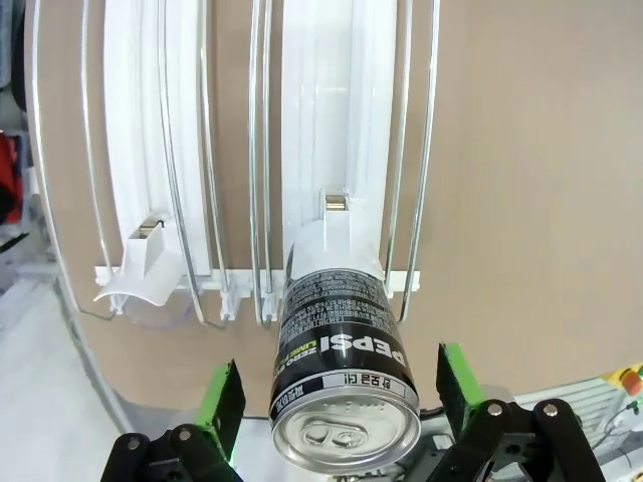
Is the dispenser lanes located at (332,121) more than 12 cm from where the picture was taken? Yes
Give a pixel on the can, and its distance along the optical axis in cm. (342,377), 10.6 cm
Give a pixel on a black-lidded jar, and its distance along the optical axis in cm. I don't see a black-lidded jar.
